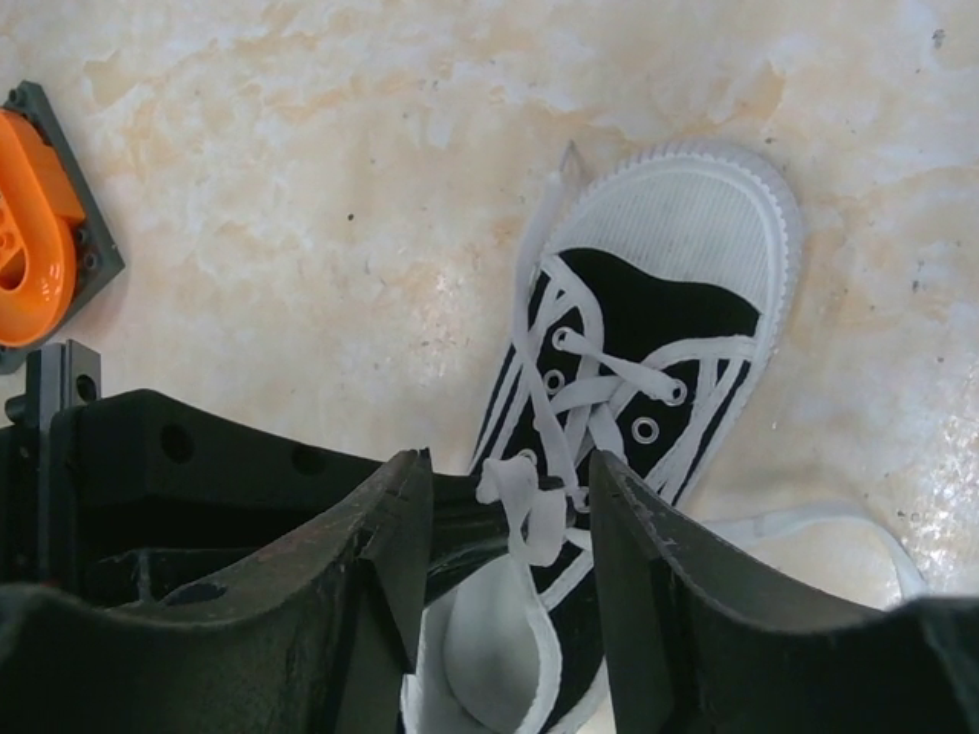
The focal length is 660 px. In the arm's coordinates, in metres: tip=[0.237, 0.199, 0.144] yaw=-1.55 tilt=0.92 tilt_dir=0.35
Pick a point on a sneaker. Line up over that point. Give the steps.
Sneaker: at (655, 282)
Spot straight below the gripper: (595, 430)
Error right in the image ≈ 0.016 m
Error up in the image ≈ 0.050 m
Image right, in the arm's axes = (cos(yaw), sin(yaw)) = (cos(-1.55), sin(-1.55)) = (0.021, -1.000)
Image up, in the arm's axes = (-sin(yaw), cos(yaw)) = (1.000, 0.021)
Move = error right * image right + error up * image up = 0.016 * (0.021, -1.000) + 0.050 * (1.000, 0.021) = (0.050, -0.015) m
Goal = tip + move = (0.237, 0.199) + (0.050, -0.015) = (0.287, 0.184) m
Distance to move = sqrt(0.050^2 + (-0.015)^2) = 0.052 m
Lined up already (within 0.02 m)? 0.052 >= 0.02, so no
